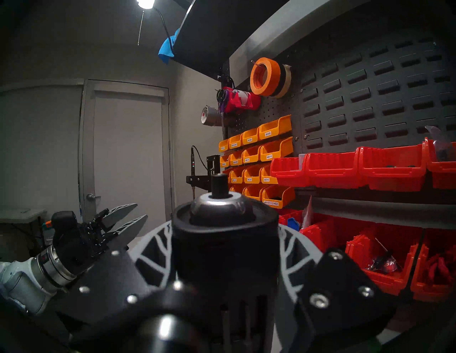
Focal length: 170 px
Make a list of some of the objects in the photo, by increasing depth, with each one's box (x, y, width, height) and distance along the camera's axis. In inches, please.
1. red plastic bin: [304, 148, 60, 41], 11.6 in
2. red plastic bin: [300, 214, 73, 38], 15.0 in
3. red plastic bin: [270, 154, 41, 33], 15.7 in
4. red plastic bin: [276, 209, 27, 17], 18.4 in
5. orange plastic bin: [258, 115, 34, 25], 21.1 in
6. orange tape roll: [250, 57, 31, 39], 22.1 in
7. orange plastic bin: [260, 164, 18, 20], 22.5 in
8. orange plastic bin: [262, 185, 33, 24], 23.4 in
9. orange plastic bin: [243, 184, 24, 17], 26.5 in
10. orange plastic bin: [242, 146, 19, 18], 26.9 in
11. orange plastic bin: [243, 164, 22, 20], 27.1 in
12. orange plastic bin: [241, 127, 18, 18], 27.3 in
13. blue cloth: [158, 28, 22, 36], 29.3 in
14. white door: [82, 81, 90, 155], 82.1 in

